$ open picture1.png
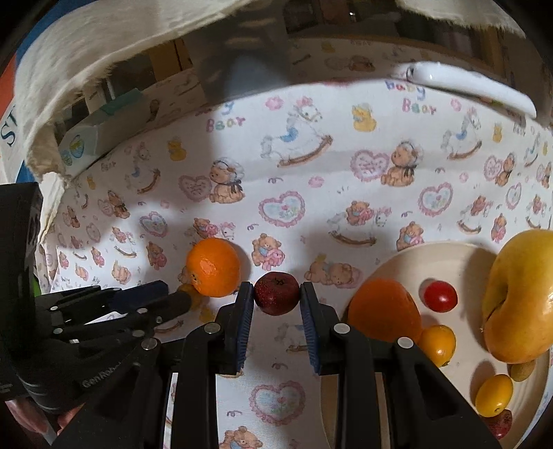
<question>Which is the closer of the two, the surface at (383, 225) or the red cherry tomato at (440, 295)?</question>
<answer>the red cherry tomato at (440, 295)</answer>
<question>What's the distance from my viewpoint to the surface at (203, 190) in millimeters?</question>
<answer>159 mm</answer>
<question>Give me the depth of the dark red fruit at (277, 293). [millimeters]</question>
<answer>113 mm</answer>
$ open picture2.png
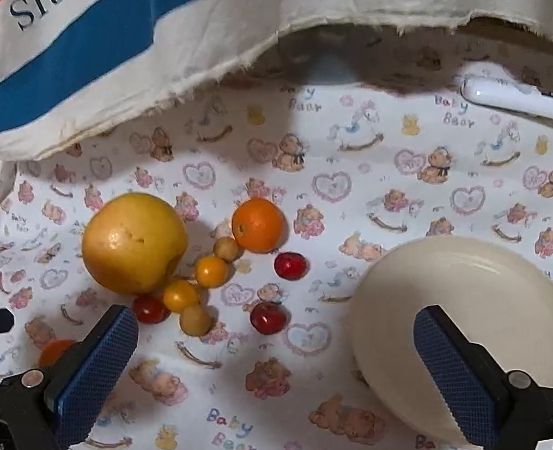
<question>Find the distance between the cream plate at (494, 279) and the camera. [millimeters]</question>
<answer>249 mm</answer>
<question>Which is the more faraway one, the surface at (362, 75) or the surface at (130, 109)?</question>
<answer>the surface at (362, 75)</answer>
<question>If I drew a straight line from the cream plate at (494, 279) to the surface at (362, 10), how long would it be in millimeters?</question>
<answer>244 mm</answer>
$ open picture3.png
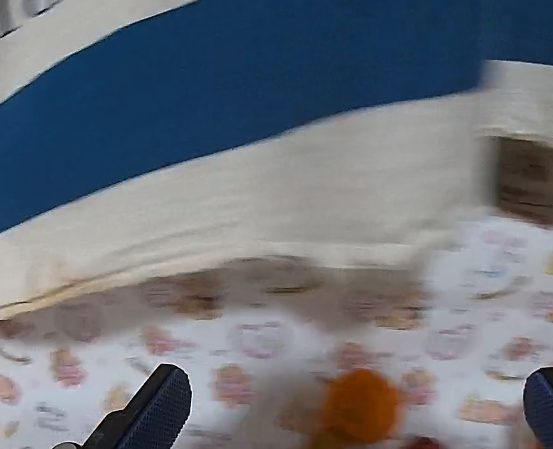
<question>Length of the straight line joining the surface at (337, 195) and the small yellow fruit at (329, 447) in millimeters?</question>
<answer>183 mm</answer>
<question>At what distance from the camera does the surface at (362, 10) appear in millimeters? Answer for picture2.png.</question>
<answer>184 mm</answer>
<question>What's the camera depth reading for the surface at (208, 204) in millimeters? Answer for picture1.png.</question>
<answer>167 mm</answer>
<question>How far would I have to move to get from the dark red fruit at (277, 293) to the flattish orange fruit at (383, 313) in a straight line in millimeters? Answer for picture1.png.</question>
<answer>59 mm</answer>
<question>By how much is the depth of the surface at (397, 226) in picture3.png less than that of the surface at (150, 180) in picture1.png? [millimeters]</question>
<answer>42 mm</answer>
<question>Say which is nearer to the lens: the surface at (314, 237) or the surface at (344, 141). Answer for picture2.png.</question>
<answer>the surface at (344, 141)</answer>
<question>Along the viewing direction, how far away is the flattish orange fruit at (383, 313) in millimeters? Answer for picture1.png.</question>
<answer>94 mm</answer>
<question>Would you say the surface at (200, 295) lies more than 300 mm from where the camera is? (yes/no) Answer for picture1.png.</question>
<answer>no</answer>
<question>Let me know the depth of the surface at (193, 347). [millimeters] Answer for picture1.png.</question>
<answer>65 mm</answer>
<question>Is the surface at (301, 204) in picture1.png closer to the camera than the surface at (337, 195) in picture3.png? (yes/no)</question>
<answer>no</answer>
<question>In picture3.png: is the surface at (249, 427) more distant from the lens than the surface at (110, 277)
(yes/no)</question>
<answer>yes</answer>
